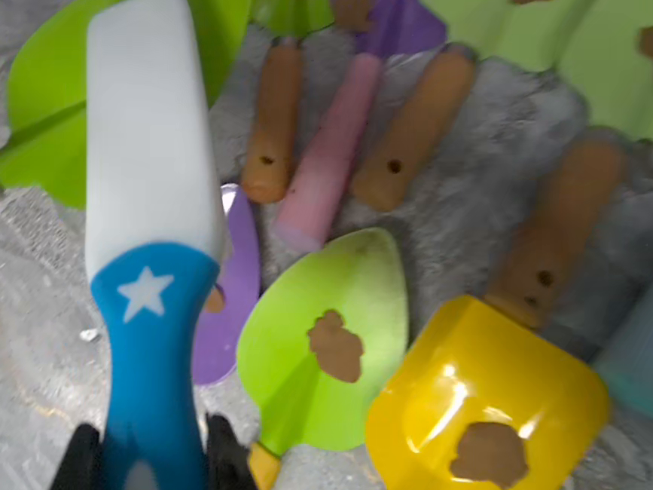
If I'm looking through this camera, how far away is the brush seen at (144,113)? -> 125 mm.
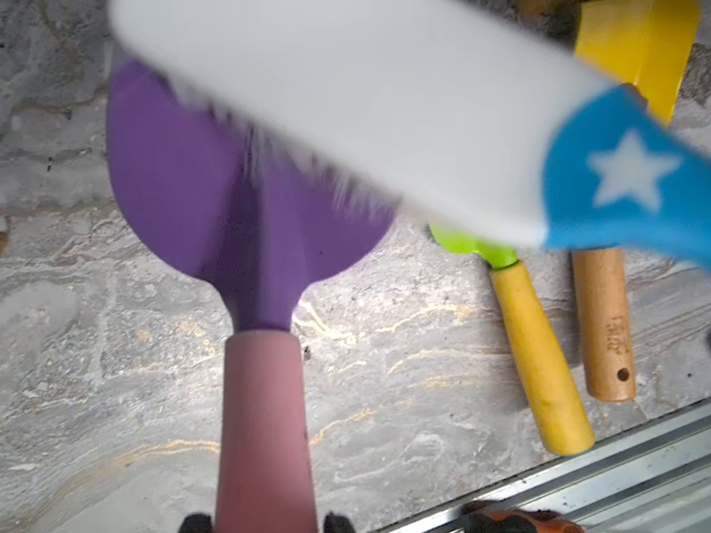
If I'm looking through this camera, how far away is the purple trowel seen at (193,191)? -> 102 mm.
